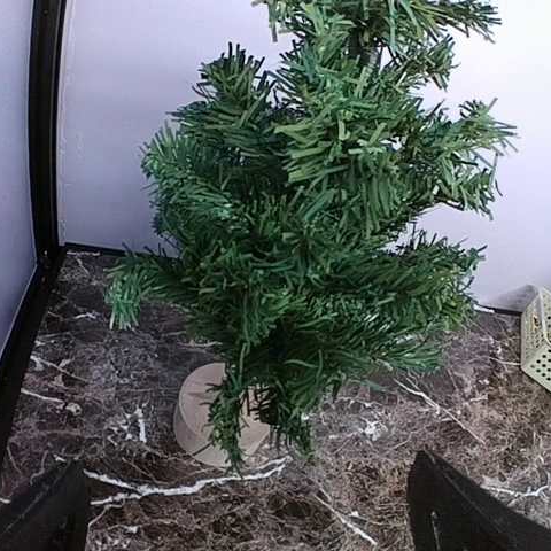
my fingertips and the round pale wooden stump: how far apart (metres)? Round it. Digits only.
0.26
